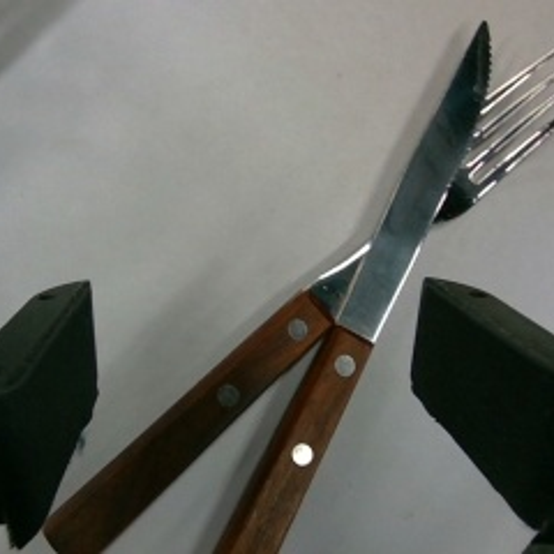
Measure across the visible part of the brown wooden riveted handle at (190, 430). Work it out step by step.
Real span ≈ 1.4 cm
Edge pixels: (170, 409), (205, 446)
Span in pixels = √((205 − 170)² + (446 − 409)²) = 51 px
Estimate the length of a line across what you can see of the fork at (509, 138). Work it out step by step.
Real span ≈ 2.2 cm
Edge pixels: (483, 108), (527, 158)
Span in pixels = √((527 − 483)² + (158 − 108)²) = 67 px
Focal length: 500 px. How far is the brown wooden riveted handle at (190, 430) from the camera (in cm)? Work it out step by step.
Depth = focal length × real span ÷ span in pixels = 500 × 1.4 ÷ 51 = 13.7 cm
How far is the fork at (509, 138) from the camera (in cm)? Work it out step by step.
Depth = focal length × real span ÷ span in pixels = 500 × 2.2 ÷ 67 = 16.4 cm
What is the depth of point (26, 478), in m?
0.07
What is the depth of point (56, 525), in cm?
13.1
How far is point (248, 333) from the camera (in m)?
0.15
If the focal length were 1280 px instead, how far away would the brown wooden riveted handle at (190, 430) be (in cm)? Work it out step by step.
Depth = focal length × real span ÷ span in pixels = 1280 × 1.4 ÷ 51 = 35.1 cm
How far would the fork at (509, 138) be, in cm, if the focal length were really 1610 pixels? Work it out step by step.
Depth = focal length × real span ÷ span in pixels = 1610 × 2.2 ÷ 67 = 52.9 cm
